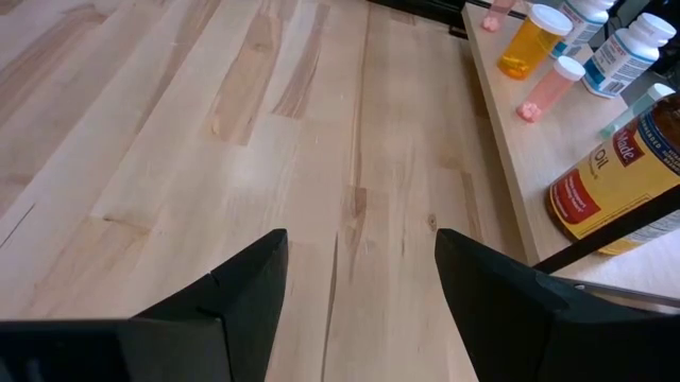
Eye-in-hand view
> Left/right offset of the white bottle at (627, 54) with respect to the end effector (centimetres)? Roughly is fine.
30 to the right
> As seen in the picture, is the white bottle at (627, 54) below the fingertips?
no
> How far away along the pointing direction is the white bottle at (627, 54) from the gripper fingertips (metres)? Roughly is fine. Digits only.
0.31
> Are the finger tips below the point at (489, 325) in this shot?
no
